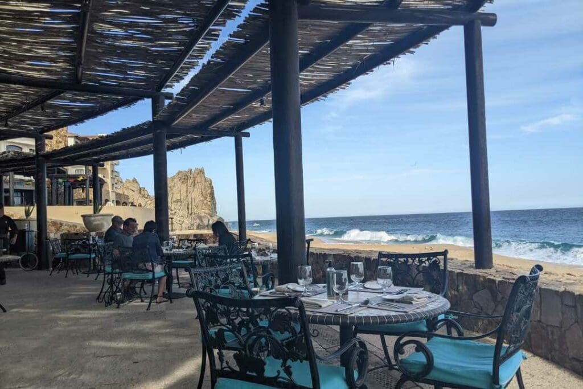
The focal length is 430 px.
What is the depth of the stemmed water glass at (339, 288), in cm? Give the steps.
Edge pixels: (340, 269), (340, 303)
True span ≈ 18.2 cm
Span in pixels = 303 - 269 = 34 px
Distance from the camera = focal length × true span / span in pixels = 430 × 18.2 / 34 = 230.2 cm
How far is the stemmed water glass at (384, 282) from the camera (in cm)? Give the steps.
Edge pixels: (384, 265), (384, 295)
True span ≈ 18.5 cm
Span in pixels = 295 - 265 = 30 px
Distance from the camera = focal length × true span / span in pixels = 430 × 18.5 / 30 = 265.2 cm
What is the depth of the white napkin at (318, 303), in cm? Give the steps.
Edge pixels: (301, 300), (333, 303)
True span ≈ 16.7 cm
Span in pixels = √((333 - 301)² + (303 - 300)²) = 32 px
Distance from the camera = focal length × true span / span in pixels = 430 × 16.7 / 32 = 224.4 cm
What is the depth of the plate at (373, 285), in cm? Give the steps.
Edge pixels: (363, 286), (381, 286)
True span ≈ 11.8 cm
Span in pixels = 381 - 363 = 18 px
Distance from the camera = focal length × true span / span in pixels = 430 × 11.8 / 18 = 281.9 cm
